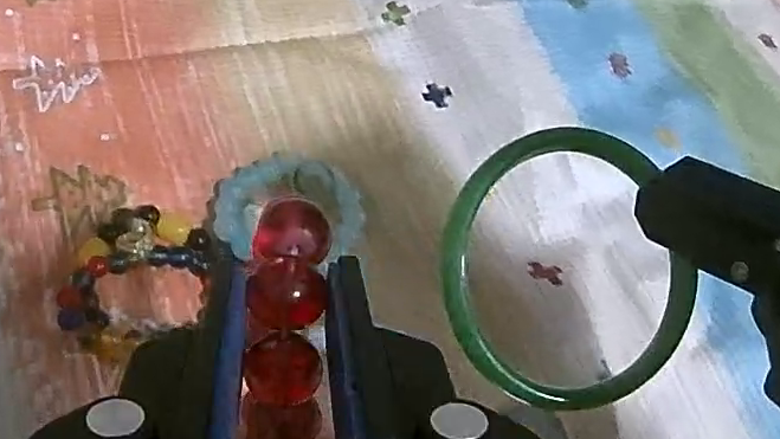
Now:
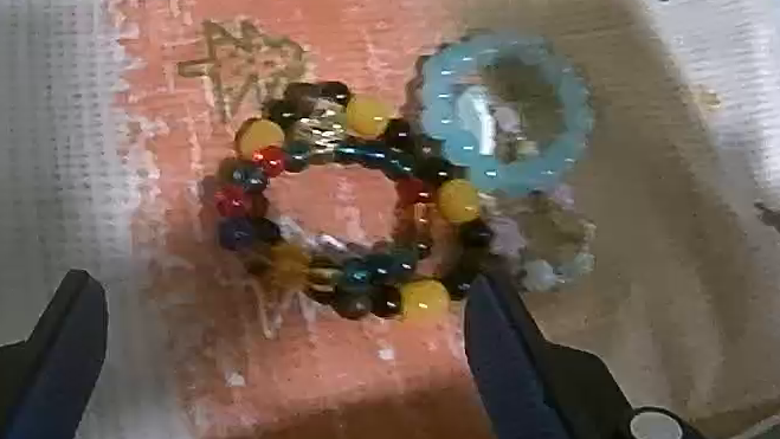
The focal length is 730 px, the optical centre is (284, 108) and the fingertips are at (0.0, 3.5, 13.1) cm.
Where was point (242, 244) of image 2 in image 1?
[80, 329]
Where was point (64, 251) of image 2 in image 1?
out of view
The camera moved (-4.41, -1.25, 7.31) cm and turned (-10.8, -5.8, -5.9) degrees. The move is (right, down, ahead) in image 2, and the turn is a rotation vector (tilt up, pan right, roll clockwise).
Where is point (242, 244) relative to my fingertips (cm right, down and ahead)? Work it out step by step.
Same point in image 1: (80, 329)
Lens distortion: too large to triangulate
Estimated depth ~ 20.7 cm
Right of the camera = (x - centre x) * depth / focal length = (242 - 284) * 20.7 / 730 = -1.2 cm
Down from the camera = (y - centre y) * depth / focal length = (244 - 108) * 20.7 / 730 = 3.9 cm
From the fingertips = (right, down, depth) - fingertips = (-1.2, 3.9, 20.7) - (0.0, 3.5, 13.1) = (-1.2, 0.4, 7.6) cm
Between the fingers? no
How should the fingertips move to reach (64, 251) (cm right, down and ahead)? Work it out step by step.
Same point in image 1: out of view, so can't triangulate
Estimated depth ~ 19.7 cm
Right of the camera ~ -6.2 cm
Down from the camera ~ 4.0 cm
From the fingertips = (right, down, depth) - fingertips = (-6.2, 4.0, 19.7) - (0.0, 3.5, 13.1) = (-6.2, 0.5, 6.6) cm
Between the fingers? no
